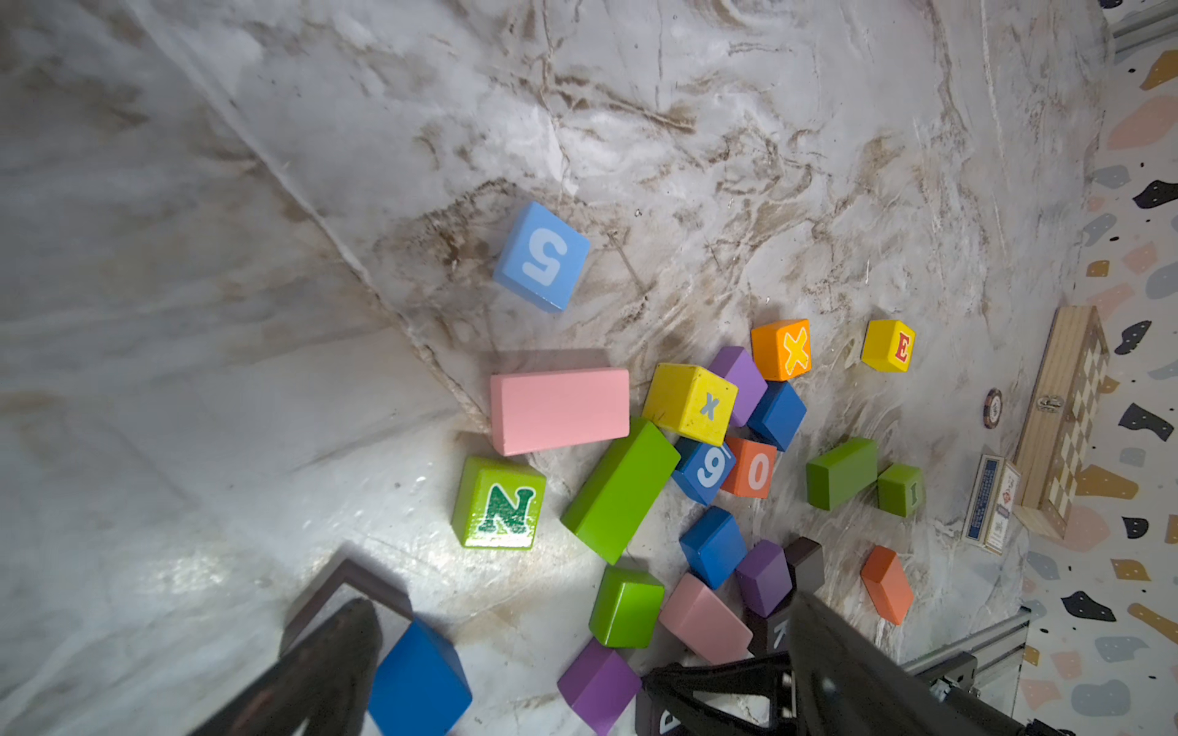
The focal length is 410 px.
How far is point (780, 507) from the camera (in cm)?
27.6
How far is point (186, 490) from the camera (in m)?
0.131
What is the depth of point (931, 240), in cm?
34.3
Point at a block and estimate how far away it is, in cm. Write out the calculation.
Position in the image: (611, 504)
Endpoints: (586, 544), (661, 431)
Apparent span = √((661 - 586)² + (544 - 431)²) = 136 px
True span ≈ 6.0 cm
Distance from the camera = focal length · true span / apparent span = 410 · 6.0 / 136 = 18.1 cm
